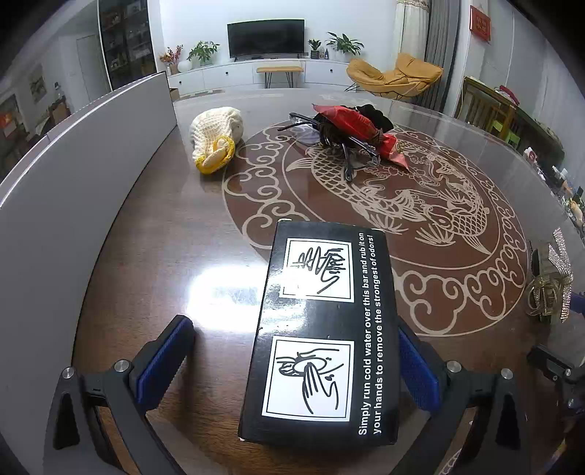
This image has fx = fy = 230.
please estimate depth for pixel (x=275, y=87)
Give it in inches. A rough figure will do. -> It's 83 inches away.
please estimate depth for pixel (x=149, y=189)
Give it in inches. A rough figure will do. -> Depth: 8 inches.
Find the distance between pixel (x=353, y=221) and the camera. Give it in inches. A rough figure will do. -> 6 inches or so.
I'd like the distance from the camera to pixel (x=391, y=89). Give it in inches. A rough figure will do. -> Maybe 52 inches.
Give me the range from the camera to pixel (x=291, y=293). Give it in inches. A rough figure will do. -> Looks like 4 inches.
